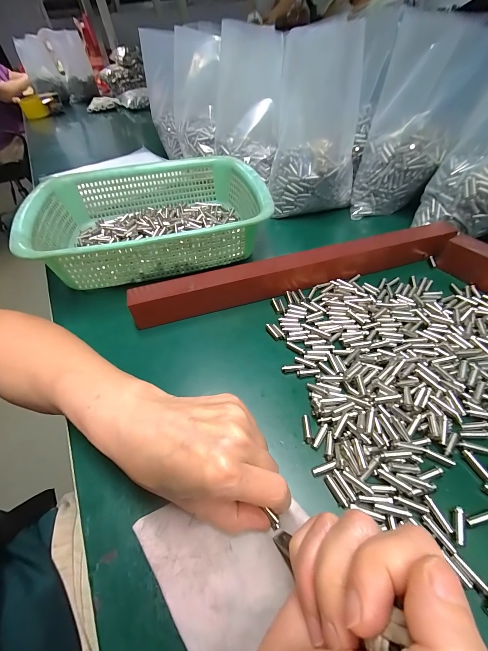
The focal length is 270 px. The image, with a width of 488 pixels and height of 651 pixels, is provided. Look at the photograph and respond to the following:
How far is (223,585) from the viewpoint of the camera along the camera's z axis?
15.9cm

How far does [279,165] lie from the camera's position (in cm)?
42.3

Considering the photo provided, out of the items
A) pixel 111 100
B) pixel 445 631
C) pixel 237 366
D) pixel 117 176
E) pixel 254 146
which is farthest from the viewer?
pixel 111 100

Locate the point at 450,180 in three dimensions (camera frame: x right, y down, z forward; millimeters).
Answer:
(262, -184, 348)

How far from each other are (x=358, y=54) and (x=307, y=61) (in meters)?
0.065

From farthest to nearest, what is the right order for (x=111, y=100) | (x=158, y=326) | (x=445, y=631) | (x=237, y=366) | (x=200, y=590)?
1. (x=111, y=100)
2. (x=158, y=326)
3. (x=237, y=366)
4. (x=200, y=590)
5. (x=445, y=631)

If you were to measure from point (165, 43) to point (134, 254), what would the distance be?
501 millimetres

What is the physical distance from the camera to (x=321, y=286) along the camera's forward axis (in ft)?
1.089

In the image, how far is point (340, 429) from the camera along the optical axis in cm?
20.7

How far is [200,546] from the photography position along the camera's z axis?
0.172m

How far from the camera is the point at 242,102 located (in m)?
0.503

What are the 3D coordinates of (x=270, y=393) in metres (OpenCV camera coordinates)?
(0.023, 0.061, 0.245)

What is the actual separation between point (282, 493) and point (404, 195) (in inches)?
17.97

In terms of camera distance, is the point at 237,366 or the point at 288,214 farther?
the point at 288,214

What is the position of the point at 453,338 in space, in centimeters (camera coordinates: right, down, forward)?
(20.4, 1.3, 26.7)

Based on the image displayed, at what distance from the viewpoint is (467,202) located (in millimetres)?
337

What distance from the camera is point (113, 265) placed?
31.2 centimetres

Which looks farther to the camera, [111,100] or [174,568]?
[111,100]

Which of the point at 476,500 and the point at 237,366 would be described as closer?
the point at 476,500

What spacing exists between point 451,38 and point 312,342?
0.377m

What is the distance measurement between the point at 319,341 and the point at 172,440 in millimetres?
174

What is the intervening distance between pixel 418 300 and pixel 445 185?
0.576ft

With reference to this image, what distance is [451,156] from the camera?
35.4 cm
